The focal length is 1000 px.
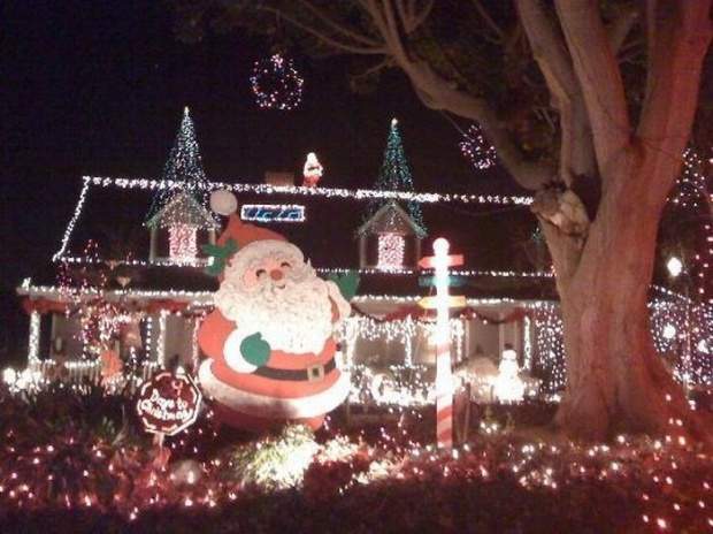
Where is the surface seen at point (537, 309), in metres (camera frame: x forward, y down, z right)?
(25.61, 1.07, 4.62)

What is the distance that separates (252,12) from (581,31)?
5605 millimetres

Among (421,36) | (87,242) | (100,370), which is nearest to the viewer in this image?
(421,36)

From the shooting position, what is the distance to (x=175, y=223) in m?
25.7

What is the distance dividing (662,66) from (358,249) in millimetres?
15863

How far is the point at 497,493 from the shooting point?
8.14m

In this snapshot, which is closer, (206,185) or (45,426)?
(45,426)

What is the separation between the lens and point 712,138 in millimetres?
19219

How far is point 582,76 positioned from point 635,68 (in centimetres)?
467

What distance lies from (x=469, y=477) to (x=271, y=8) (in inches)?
341

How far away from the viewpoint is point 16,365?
29172mm

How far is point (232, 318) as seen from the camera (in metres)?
11.8

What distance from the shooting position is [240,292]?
11820 mm

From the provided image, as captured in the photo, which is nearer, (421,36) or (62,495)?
(62,495)

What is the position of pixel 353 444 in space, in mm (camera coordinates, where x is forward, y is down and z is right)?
(12609, 2232, -36)

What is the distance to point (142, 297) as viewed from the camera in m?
23.8

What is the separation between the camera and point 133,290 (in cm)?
2377

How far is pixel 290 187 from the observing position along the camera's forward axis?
2800 centimetres

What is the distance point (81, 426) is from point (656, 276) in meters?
20.8

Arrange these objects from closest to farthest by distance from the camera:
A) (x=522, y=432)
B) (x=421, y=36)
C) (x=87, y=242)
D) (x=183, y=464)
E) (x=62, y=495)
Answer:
(x=62, y=495) < (x=183, y=464) < (x=522, y=432) < (x=421, y=36) < (x=87, y=242)

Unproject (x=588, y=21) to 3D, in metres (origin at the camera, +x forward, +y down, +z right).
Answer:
(11.36, -2.78, 2.62)

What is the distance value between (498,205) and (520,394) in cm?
956

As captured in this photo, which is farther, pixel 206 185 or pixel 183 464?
pixel 206 185
